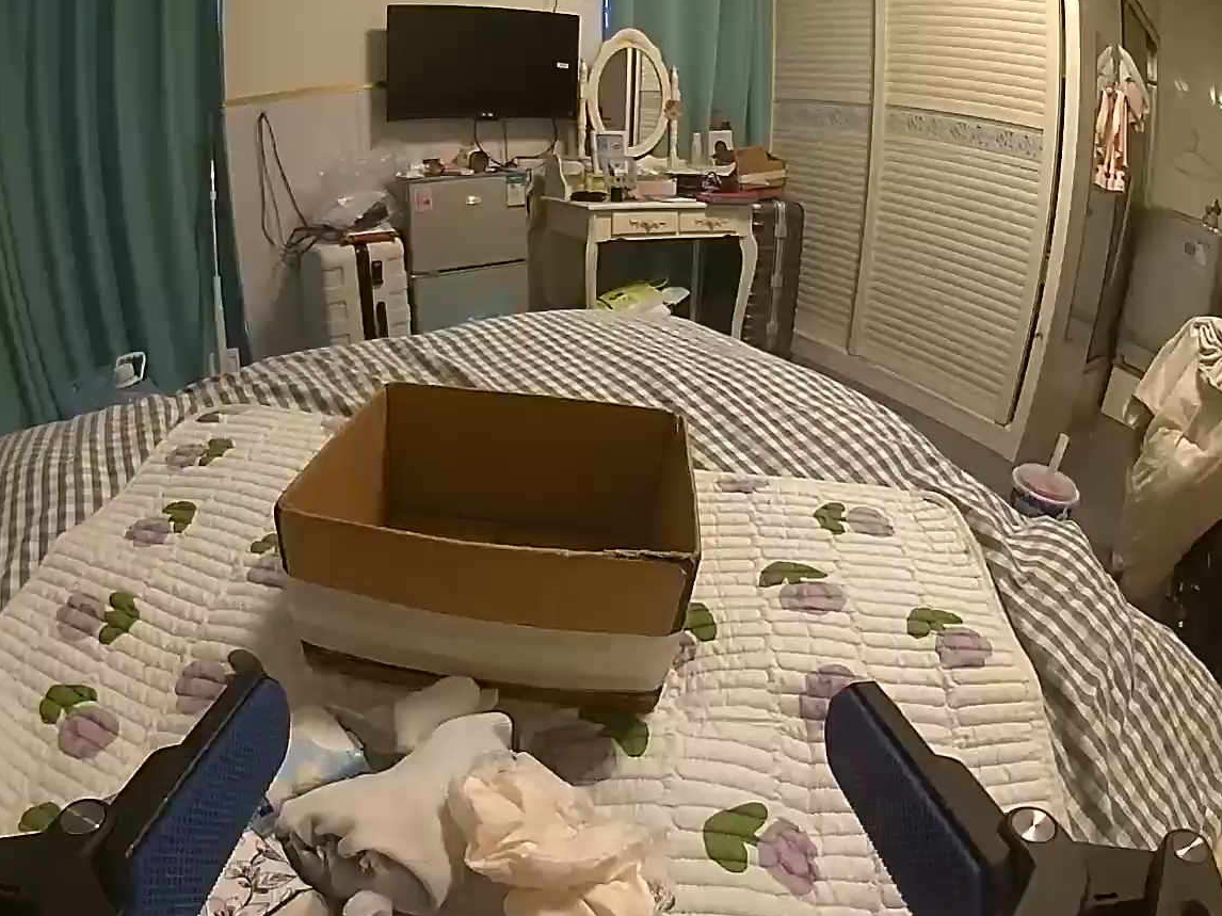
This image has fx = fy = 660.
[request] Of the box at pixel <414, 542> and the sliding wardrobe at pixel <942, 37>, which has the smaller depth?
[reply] The box is closer.
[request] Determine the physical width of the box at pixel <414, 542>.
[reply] I'd estimate 21.2 centimetres.
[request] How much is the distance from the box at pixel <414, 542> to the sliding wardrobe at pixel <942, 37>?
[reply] Close to 255.0 centimetres.
